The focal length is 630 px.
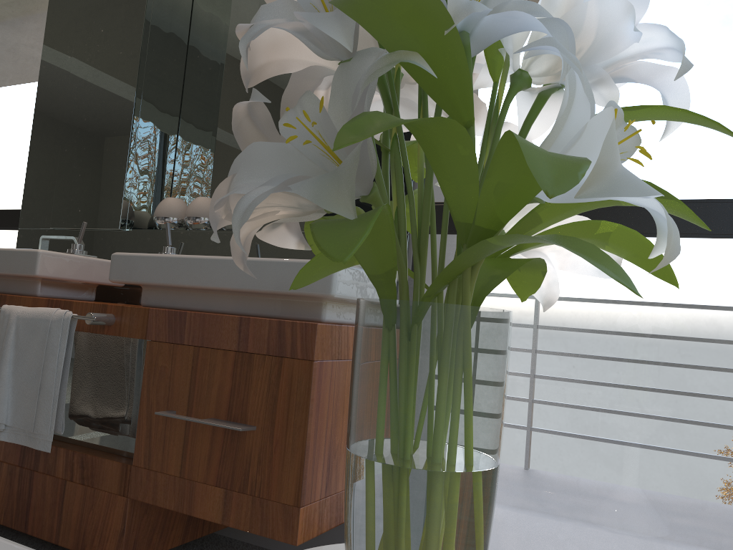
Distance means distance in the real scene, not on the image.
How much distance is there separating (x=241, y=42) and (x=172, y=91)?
2232 millimetres

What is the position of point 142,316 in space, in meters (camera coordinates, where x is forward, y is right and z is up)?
(1.65, -0.58, -0.12)

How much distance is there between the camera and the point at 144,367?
1628 millimetres

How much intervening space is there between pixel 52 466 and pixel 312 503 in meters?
0.81

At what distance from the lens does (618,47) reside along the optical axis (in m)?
0.58

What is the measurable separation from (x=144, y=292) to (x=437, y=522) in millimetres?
1485

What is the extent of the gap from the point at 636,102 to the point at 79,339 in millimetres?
3525

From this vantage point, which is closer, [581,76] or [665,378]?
[581,76]

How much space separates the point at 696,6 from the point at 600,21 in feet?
13.0

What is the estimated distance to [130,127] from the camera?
94.6 inches

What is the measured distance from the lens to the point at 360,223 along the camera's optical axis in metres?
0.42

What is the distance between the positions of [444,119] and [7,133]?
17.5 ft

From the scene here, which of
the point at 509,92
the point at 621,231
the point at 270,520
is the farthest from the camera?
the point at 270,520

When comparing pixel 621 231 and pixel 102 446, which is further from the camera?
pixel 102 446

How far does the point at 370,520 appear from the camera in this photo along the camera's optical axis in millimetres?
514

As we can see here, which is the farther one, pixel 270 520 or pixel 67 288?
pixel 67 288

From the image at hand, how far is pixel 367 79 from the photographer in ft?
1.51

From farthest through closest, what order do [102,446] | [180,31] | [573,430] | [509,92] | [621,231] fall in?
[573,430] → [180,31] → [102,446] → [621,231] → [509,92]

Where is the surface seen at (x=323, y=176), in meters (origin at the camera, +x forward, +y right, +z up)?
(0.46, -0.03, 0.07)

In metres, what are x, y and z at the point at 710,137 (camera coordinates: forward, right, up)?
(3.82, 2.07, 0.79)

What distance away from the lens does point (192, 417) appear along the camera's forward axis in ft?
5.05

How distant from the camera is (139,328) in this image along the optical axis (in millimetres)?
1651

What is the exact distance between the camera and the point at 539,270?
0.67m
